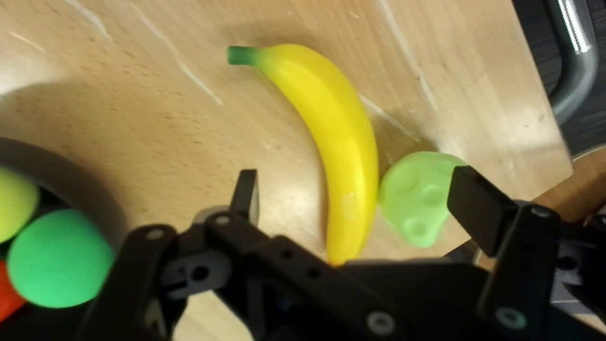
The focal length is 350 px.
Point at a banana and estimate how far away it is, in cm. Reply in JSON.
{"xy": [314, 85], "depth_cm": 19.6}
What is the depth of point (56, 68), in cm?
20.6
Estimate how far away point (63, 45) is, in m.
0.201
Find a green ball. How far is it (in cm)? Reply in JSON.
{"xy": [59, 252], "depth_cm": 20.1}
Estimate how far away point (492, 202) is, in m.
0.133
